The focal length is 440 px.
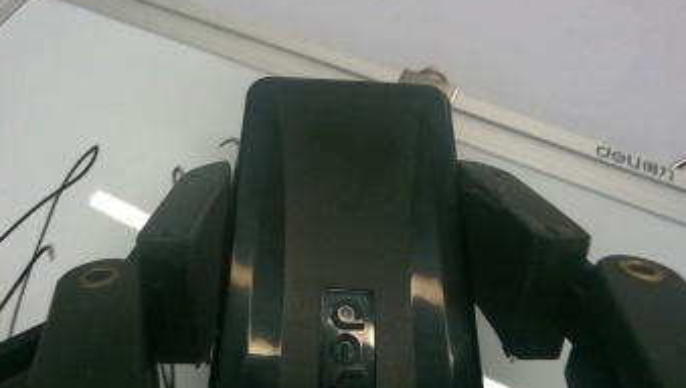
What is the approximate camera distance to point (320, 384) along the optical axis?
7.0cm

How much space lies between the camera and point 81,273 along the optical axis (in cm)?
6.5

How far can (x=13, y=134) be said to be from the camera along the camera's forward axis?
0.127 metres

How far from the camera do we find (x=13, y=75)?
0.450 feet

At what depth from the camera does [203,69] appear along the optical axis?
14.2 centimetres

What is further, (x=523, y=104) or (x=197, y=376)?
(x=523, y=104)

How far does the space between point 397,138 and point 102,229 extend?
8.3 cm

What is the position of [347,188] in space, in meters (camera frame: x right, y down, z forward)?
(0.001, -0.001, 0.086)

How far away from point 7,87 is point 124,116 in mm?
43

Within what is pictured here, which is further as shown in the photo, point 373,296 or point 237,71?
point 237,71

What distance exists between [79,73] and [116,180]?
46mm

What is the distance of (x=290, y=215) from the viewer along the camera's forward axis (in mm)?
83

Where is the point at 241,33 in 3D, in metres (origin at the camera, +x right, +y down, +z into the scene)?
(-0.034, -0.054, 0.146)

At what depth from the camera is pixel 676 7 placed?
189mm

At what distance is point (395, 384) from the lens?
0.234 ft

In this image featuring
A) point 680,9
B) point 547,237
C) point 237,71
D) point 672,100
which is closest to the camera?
point 547,237

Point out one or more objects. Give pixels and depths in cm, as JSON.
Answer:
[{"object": "black board eraser", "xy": [343, 251], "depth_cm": 8.0}]
